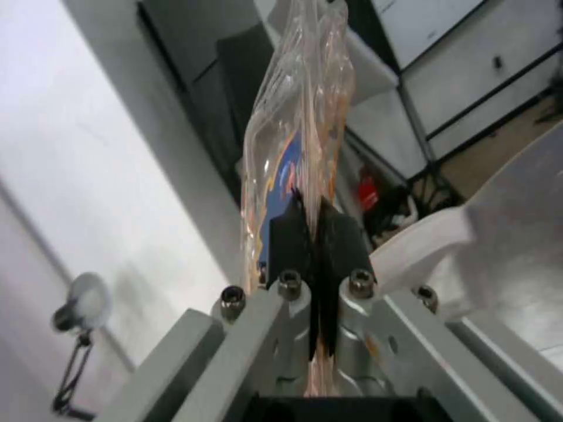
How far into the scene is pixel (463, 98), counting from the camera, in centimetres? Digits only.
276.3
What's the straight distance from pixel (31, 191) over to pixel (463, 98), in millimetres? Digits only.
3259
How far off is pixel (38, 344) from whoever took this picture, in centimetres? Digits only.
112.4
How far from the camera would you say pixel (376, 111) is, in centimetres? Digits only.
287.8
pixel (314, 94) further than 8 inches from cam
No
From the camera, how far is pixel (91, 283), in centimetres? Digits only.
81.1
